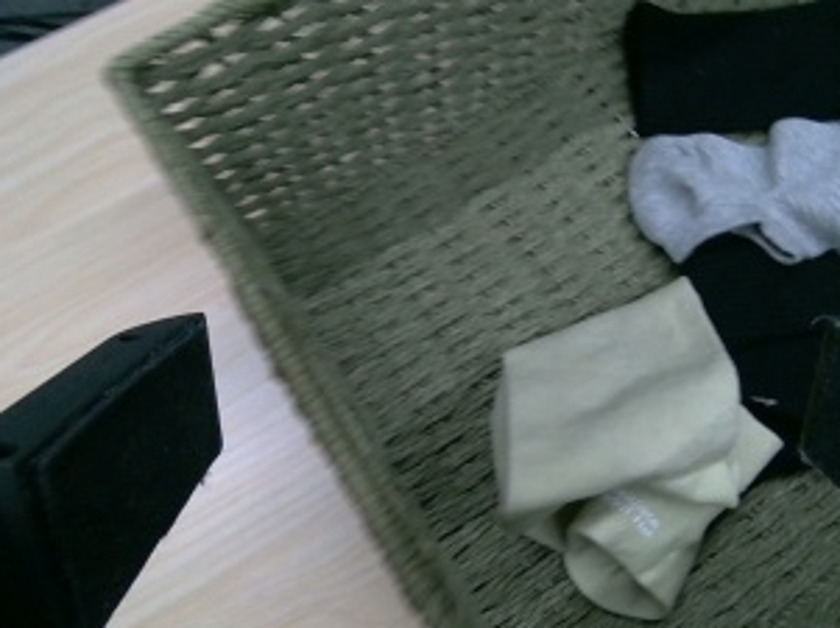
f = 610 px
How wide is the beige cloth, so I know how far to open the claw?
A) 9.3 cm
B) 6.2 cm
A)
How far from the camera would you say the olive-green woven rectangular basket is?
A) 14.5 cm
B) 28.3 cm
B)
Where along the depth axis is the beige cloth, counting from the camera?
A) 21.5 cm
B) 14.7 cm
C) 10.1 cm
A)
